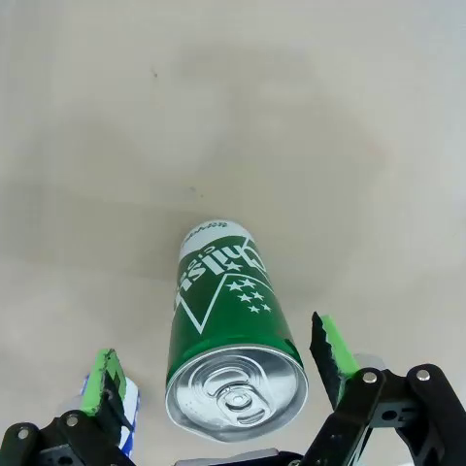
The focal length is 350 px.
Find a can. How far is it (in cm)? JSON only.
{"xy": [236, 379], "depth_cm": 11.4}
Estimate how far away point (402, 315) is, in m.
0.267
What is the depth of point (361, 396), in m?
0.081
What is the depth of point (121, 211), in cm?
23.2
